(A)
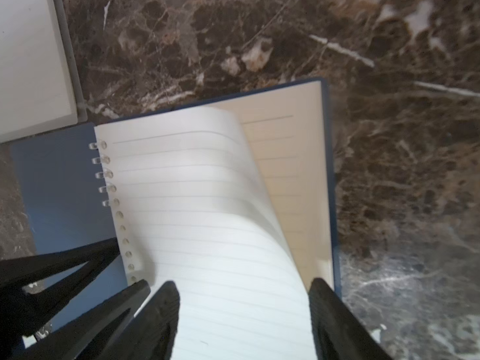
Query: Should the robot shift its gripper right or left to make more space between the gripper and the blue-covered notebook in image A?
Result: Right.
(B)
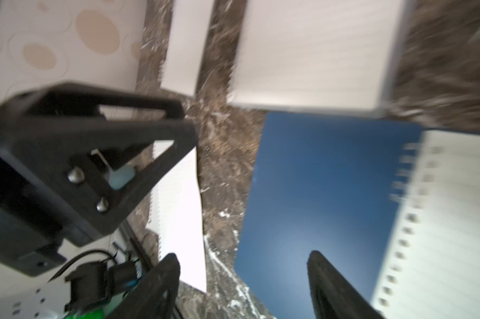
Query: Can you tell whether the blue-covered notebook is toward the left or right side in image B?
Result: Right.
